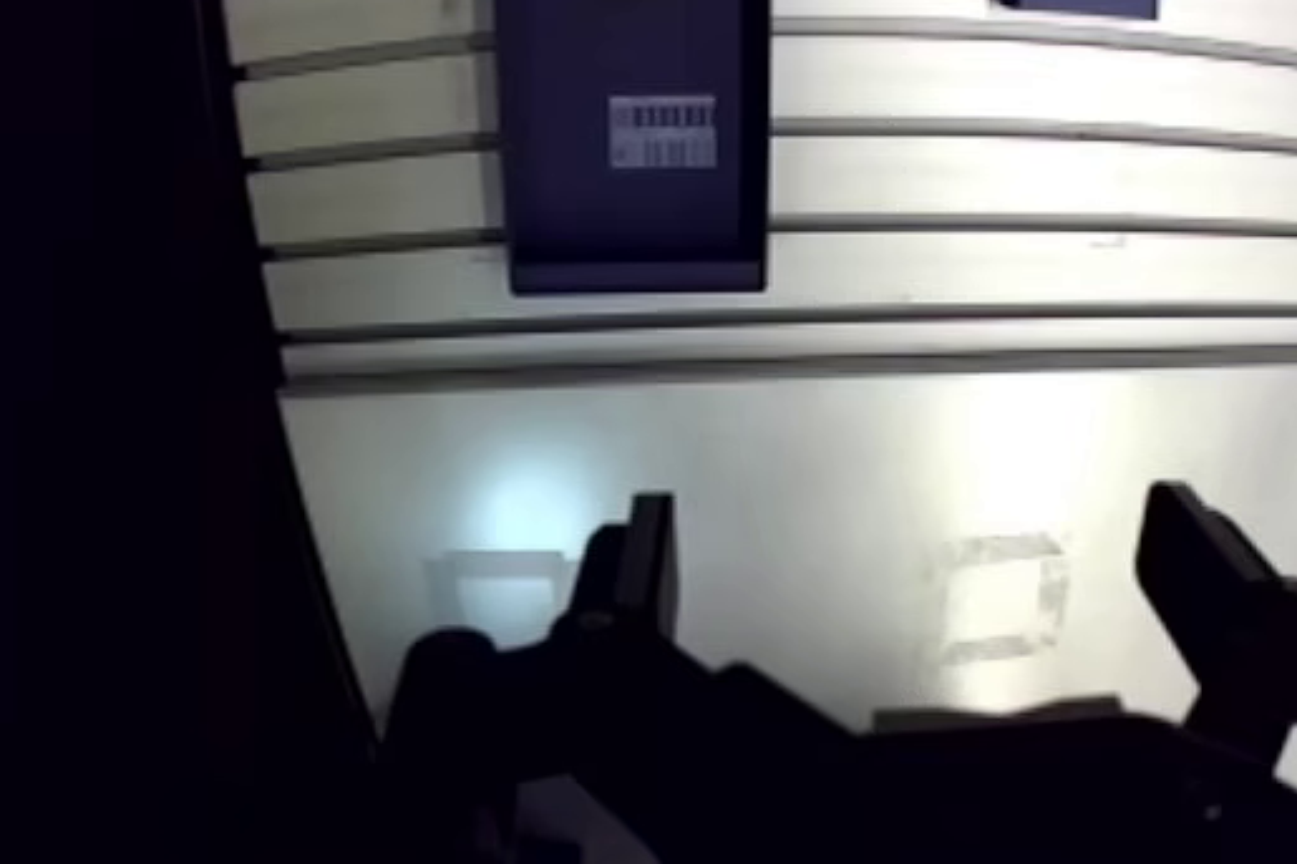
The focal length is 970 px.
(1) Let's figure out how wide the white barcode label near <663, 139> is. Use cm. Round it.
Solution: 3 cm
(2) Need to know how long the white barcode label near <663, 139> is before moving on. Use cm. Round it.
Solution: 5 cm
(3) Please tell me the depth of the white barcode label near <663, 139> as seen from the camera. Use cm. Round it.
Solution: 45 cm
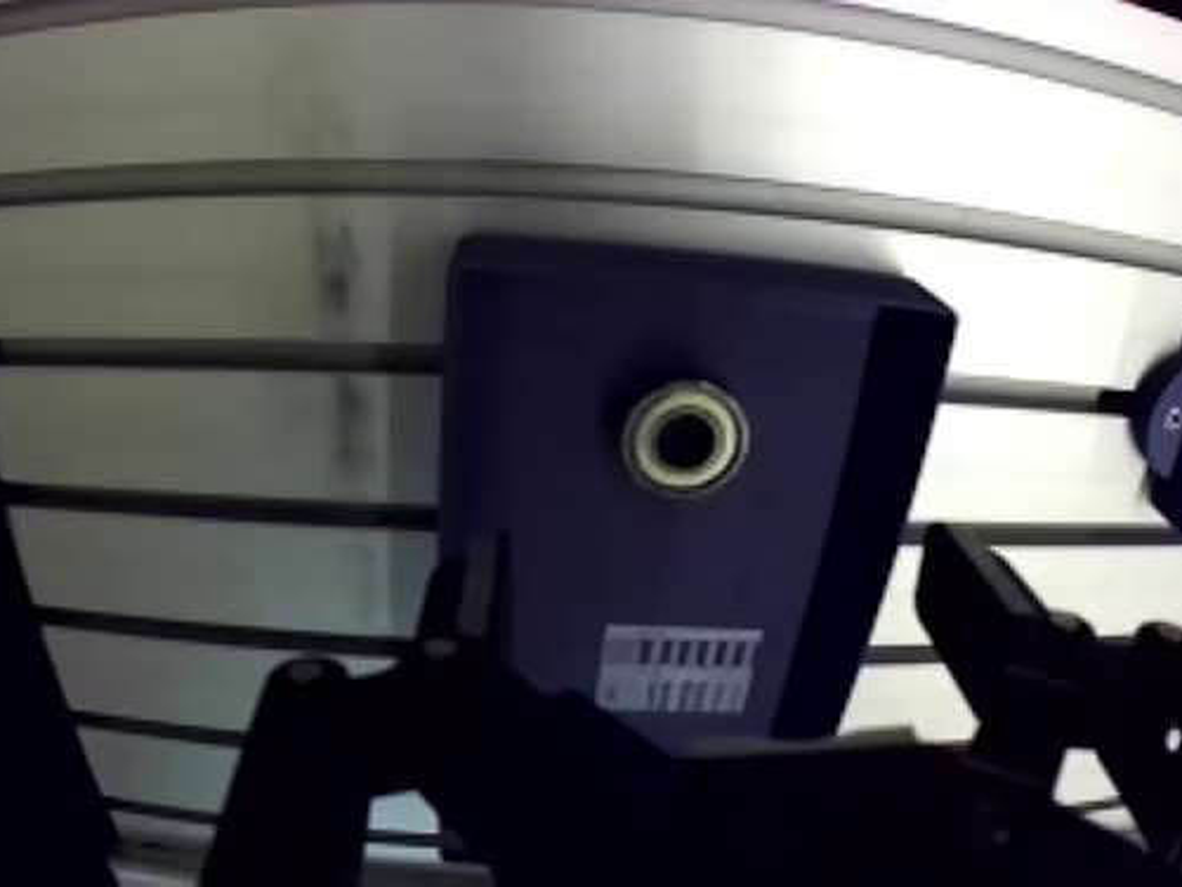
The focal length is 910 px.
(4) Please tell me the depth of the white barcode label as seen from the camera. Use cm. Round it.
Solution: 28 cm
